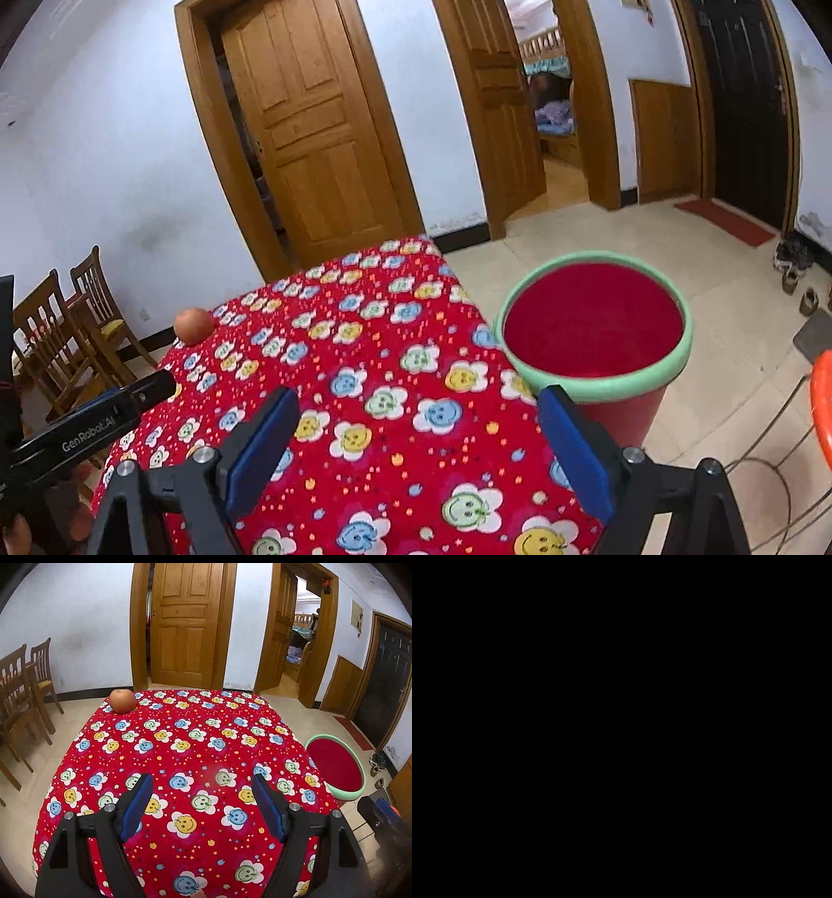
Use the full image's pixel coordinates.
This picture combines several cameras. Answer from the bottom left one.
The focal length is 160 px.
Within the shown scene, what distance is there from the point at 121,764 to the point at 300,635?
4283 mm

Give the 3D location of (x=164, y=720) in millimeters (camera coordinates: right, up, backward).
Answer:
(-96, 31, -370)

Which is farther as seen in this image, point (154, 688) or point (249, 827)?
point (154, 688)

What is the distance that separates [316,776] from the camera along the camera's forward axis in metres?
0.263

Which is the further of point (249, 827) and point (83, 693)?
point (83, 693)

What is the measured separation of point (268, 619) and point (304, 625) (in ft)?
8.487

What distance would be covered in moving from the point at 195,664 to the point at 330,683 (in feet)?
6.069

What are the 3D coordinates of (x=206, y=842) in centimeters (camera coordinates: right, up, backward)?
(0.2, -13.9, -16.7)

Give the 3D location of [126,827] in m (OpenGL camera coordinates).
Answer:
(-0.039, -0.047, -0.062)

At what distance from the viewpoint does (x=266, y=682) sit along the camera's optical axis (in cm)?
203.3

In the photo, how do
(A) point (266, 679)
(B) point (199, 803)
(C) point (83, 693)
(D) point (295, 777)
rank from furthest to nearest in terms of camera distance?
1. (A) point (266, 679)
2. (C) point (83, 693)
3. (D) point (295, 777)
4. (B) point (199, 803)

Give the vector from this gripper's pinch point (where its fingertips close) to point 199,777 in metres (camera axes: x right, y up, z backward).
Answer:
(-0.007, -0.037, -0.120)

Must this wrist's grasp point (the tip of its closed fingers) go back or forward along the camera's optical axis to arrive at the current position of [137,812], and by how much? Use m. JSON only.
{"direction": "back", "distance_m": 0.050}

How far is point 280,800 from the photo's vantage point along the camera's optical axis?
7.9cm

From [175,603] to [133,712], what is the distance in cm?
163.4

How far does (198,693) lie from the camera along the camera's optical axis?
1.650 ft

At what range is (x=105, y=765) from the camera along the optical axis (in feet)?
0.805

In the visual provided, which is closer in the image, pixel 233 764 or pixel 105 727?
pixel 233 764

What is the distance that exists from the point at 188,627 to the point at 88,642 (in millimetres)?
1139

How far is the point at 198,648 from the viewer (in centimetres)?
158.6

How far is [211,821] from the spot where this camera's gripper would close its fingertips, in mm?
105

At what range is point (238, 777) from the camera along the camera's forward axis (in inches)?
10.12

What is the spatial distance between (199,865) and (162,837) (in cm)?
6.0

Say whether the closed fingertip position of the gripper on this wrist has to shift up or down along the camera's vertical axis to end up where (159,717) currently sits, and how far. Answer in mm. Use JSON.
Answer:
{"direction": "up", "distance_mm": 75}

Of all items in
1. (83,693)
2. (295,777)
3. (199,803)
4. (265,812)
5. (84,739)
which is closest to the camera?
(265,812)

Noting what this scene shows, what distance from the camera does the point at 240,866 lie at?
5.54 inches

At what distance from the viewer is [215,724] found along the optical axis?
0.368 m
